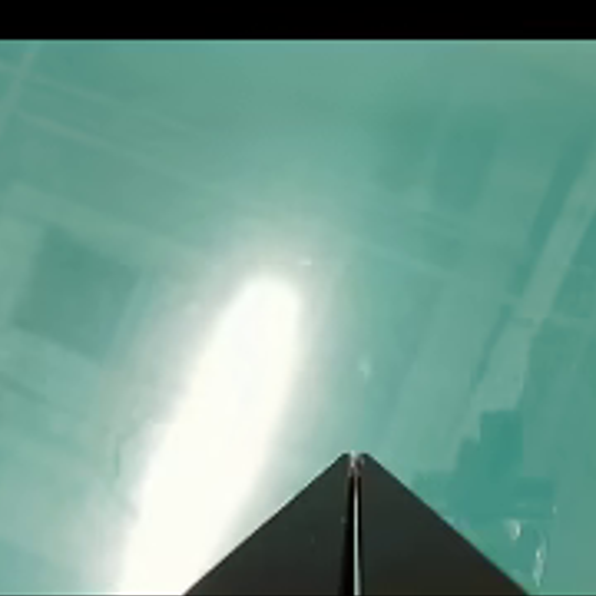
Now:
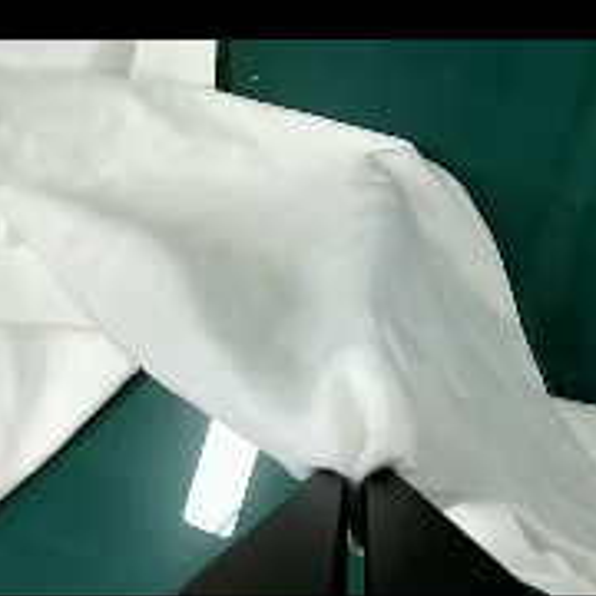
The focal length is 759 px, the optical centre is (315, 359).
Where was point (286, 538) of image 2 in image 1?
on the gripper
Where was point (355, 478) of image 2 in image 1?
moved
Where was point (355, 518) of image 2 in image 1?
on the gripper
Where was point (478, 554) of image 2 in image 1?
on the gripper
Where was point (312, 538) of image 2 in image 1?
on the gripper
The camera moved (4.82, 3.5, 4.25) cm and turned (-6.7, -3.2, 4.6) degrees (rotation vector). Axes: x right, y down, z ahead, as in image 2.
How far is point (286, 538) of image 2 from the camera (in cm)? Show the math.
Same point in image 1: it moves with the camera, so can't triangulate
Estimated depth ≈ 12.3 cm
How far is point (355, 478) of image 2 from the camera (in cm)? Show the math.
Same point in image 1: it moved, so can't triangulate
Estimated depth ≈ 15.2 cm
